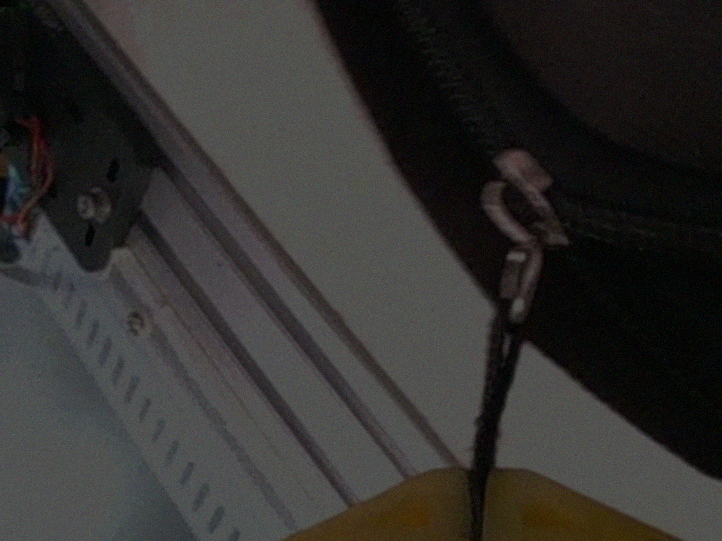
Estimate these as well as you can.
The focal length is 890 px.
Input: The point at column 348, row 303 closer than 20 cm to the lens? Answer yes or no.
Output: no
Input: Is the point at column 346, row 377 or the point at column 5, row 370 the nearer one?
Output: the point at column 346, row 377
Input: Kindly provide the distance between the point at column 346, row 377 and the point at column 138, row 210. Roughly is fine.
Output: 12 cm
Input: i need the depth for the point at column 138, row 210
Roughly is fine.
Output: 36 cm
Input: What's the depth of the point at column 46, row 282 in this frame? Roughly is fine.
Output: 42 cm
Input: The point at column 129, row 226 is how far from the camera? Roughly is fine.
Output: 37 cm
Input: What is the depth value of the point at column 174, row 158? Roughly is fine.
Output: 34 cm
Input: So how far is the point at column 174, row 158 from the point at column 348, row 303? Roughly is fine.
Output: 10 cm
